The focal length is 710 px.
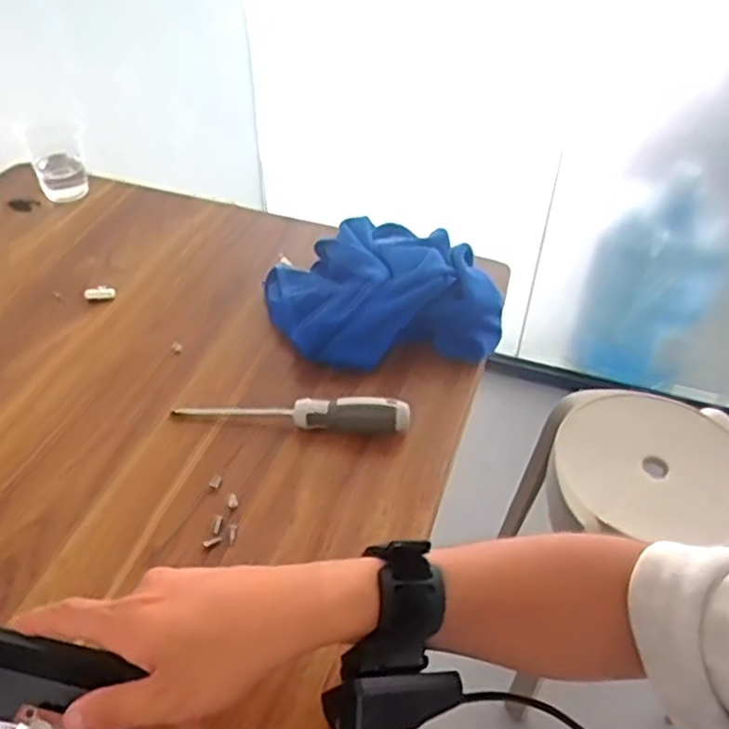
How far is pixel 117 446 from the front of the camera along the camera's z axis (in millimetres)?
545

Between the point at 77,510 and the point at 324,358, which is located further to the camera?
the point at 324,358

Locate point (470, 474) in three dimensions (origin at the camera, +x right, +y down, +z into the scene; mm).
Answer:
(238, 247, 1587)

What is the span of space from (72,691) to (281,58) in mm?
1298

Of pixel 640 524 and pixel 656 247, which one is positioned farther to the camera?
pixel 656 247

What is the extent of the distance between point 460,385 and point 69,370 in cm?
33.5

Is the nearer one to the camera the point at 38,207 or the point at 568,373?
the point at 38,207

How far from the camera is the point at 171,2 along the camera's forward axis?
1.227 m

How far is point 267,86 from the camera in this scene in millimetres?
1507

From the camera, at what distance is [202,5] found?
49.21 inches

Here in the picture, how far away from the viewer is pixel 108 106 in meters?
1.379

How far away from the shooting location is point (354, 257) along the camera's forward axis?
647 mm

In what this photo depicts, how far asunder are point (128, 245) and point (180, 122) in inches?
30.73

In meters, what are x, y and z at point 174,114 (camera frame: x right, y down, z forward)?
(-0.387, -0.509, 1.445)

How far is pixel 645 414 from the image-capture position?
3.126ft

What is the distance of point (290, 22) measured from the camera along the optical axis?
131.3 centimetres

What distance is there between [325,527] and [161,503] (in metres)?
0.117

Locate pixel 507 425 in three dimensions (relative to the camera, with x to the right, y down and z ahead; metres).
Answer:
(0.325, 0.138, 1.613)

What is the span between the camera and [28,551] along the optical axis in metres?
0.472

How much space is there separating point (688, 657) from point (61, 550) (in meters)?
0.376

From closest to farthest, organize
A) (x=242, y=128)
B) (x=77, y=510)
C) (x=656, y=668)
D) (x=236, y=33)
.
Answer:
(x=656, y=668)
(x=77, y=510)
(x=236, y=33)
(x=242, y=128)

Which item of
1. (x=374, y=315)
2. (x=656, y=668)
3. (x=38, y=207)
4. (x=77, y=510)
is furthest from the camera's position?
(x=38, y=207)

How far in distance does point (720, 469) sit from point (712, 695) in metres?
0.642
